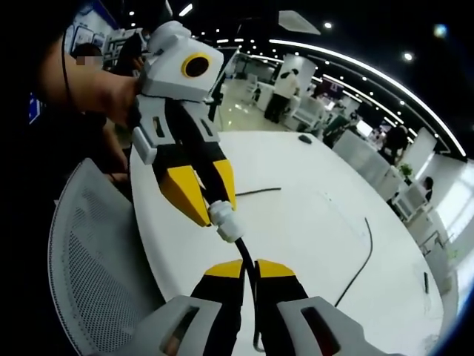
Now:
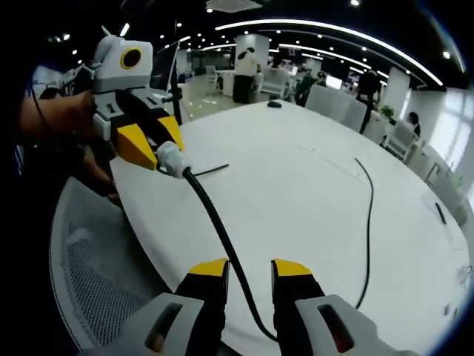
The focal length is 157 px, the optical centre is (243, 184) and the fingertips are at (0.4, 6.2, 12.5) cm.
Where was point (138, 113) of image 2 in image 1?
[191, 143]
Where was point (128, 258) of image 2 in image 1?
[127, 257]
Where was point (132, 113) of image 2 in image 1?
[182, 137]
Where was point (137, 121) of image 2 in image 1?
[191, 160]
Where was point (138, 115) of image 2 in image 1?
[191, 147]
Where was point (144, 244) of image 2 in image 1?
[146, 246]
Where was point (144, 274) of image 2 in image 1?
[139, 275]
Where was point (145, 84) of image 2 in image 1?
[201, 100]
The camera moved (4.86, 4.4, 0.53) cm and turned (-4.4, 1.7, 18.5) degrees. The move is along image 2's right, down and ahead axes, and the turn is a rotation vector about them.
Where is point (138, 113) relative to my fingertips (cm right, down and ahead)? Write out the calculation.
Same point in image 1: (191, 143)
Lens distortion: too large to triangulate
Depth: about 13.4 cm
Right of the camera: about -11.8 cm
Down from the camera: about -8.0 cm
From the fingertips = (right, down, depth) - fingertips = (-11.8, -8.0, 13.4) - (0.4, 6.2, 12.5) = (-12.2, -14.2, 0.9) cm
Between the fingers? no
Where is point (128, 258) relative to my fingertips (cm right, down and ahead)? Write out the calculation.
Same point in image 1: (127, 257)
Lens distortion: too large to triangulate
Depth: about 21.2 cm
Right of the camera: about -21.8 cm
Down from the camera: about 13.9 cm
From the fingertips = (right, down, depth) - fingertips = (-21.8, 13.9, 21.2) - (0.4, 6.2, 12.5) = (-22.2, 7.7, 8.7) cm
Between the fingers? no
